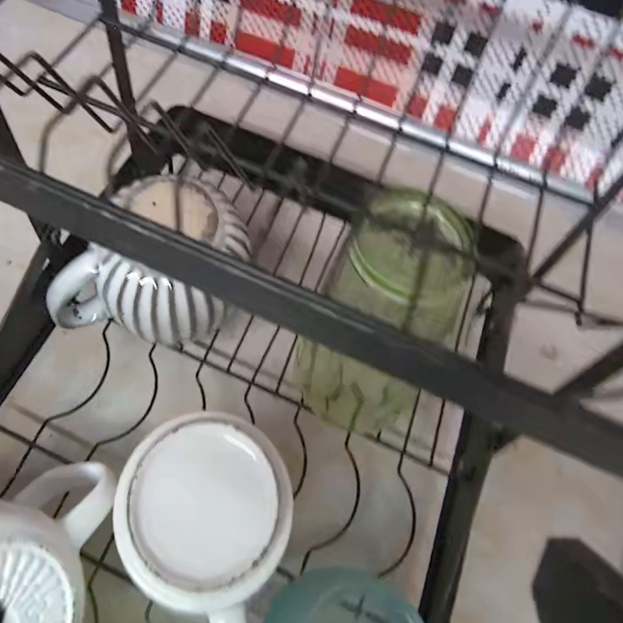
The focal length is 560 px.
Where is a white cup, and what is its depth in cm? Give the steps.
Position in the image: (204, 484)
Endpoints: (114, 533), (275, 567)
Apparent size = sqrt((275 - 114)^2 + (567 - 533)^2) = 165 px
Physical size ≈ 7.4 cm
Depth = focal length * physical size / apparent size = 560 * 7.4 / 165 = 25.1 cm
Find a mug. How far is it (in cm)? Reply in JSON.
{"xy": [170, 313], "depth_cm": 34.0}
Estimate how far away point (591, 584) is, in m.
0.083
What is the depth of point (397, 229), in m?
0.262
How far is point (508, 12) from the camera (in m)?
0.476
